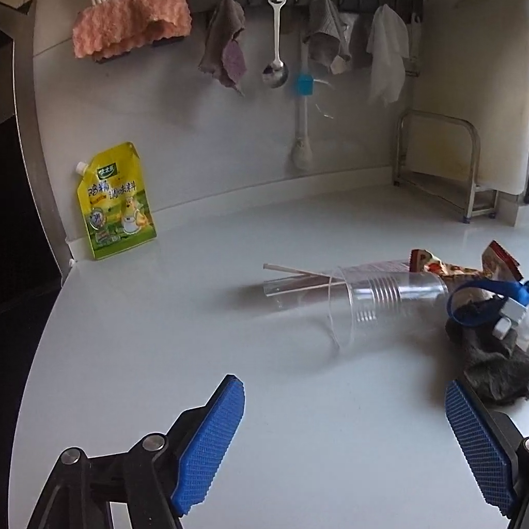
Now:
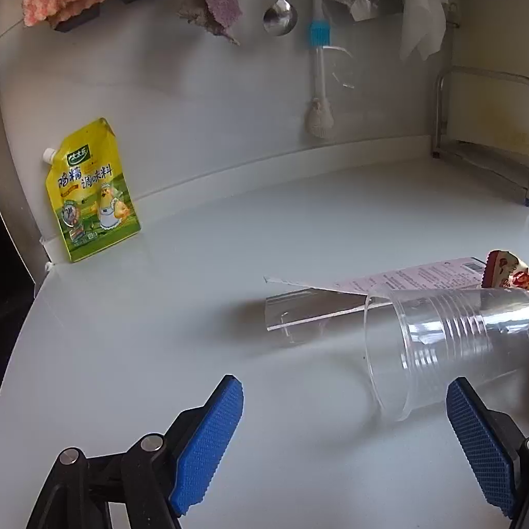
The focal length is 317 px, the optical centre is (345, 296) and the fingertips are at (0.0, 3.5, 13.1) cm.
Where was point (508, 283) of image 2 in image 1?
[423, 270]
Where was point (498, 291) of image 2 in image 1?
[418, 275]
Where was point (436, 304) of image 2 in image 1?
[377, 283]
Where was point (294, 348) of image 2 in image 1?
[282, 311]
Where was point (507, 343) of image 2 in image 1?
[425, 309]
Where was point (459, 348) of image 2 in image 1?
[392, 311]
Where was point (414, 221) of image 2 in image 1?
[370, 234]
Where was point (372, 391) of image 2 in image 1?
[334, 338]
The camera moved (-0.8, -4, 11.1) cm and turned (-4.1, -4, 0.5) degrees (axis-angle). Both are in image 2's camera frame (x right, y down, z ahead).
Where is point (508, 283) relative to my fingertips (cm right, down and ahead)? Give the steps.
Match in image 1: (423, 270)
Lens distortion: too large to triangulate
Estimated depth ≈ 18.6 cm
Right of the camera ≈ 10.6 cm
Down from the camera ≈ -0.9 cm
Offset = (right, down, depth) − fingertips = (10.6, -0.9, 18.6) − (0.0, 3.5, 13.1) = (10.6, -4.4, 5.5) cm
If I closed now, would that point be between the fingertips? no
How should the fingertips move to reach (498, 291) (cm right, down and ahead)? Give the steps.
Match in image 1: (418, 275)
Lens distortion: too large to triangulate
Estimated depth ≈ 16.3 cm
Right of the camera ≈ 8.6 cm
Down from the camera ≈ -0.3 cm
Offset = (right, down, depth) − fingertips = (8.6, -0.3, 16.3) − (0.0, 3.5, 13.1) = (8.6, -3.8, 3.2) cm
If I closed now, would that point be between the fingertips? no
